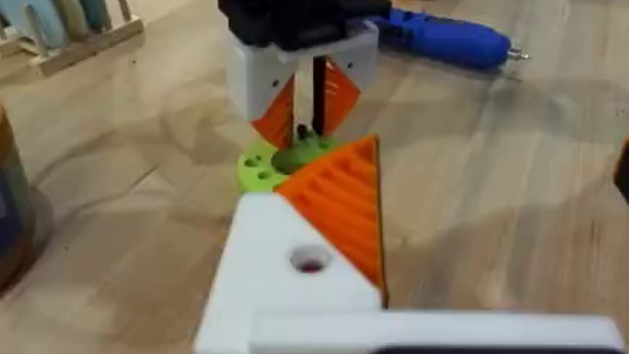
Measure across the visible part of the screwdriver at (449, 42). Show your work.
Real size ≈ 4.6 cm
Endpoints: (445, 63), (454, 20)
Size in pixels = √((454 − 445)² + (63 − 20)²) = 44 px
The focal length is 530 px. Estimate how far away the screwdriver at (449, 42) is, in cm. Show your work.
Depth = focal length × real size / size in pixels = 530 × 4.6 / 44 = 55.4 cm
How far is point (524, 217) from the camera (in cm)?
39.7
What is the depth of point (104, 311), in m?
0.316
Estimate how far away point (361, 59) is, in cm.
38.6
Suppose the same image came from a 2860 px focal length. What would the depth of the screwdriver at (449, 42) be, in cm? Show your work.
Depth = focal length × real size / size in pixels = 2860 × 4.6 / 44 = 299.0 cm
